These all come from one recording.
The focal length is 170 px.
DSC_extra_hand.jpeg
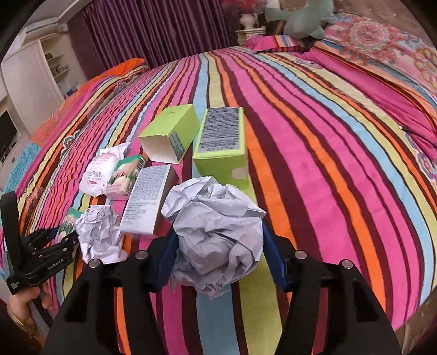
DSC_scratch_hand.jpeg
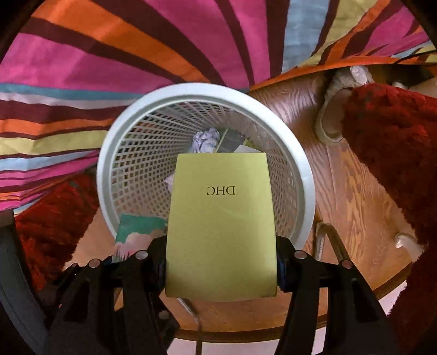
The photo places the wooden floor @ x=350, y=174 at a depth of 325 millimetres.
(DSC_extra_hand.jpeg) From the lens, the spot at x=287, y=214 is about 150 millimetres away.
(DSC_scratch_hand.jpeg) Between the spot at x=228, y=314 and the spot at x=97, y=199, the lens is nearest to the spot at x=97, y=199.
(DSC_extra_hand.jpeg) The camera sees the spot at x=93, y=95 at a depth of 590 millimetres.
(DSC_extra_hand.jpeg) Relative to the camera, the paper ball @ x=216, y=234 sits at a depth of 85 millimetres.
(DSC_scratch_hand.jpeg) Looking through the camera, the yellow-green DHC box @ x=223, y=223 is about 79 millimetres away.
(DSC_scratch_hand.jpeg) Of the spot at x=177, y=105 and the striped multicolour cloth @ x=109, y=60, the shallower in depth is the striped multicolour cloth @ x=109, y=60.
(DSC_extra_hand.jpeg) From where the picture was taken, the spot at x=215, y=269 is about 87 millimetres away.
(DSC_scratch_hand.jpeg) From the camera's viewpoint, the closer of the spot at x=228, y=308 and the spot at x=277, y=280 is the spot at x=277, y=280.
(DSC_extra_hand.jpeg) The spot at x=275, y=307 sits 100 millimetres from the camera.
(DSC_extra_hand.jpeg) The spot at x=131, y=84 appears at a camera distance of 853 millimetres.
